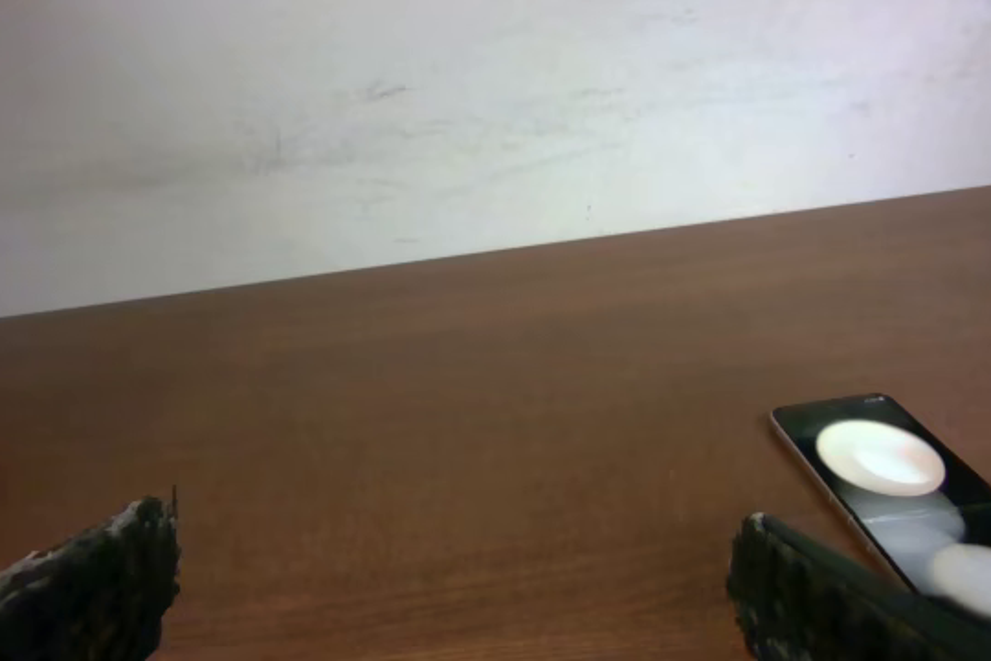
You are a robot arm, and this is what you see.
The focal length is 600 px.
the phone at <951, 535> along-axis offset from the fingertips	13.4cm
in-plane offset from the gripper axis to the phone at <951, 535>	22.6cm to the right, 13.3cm down
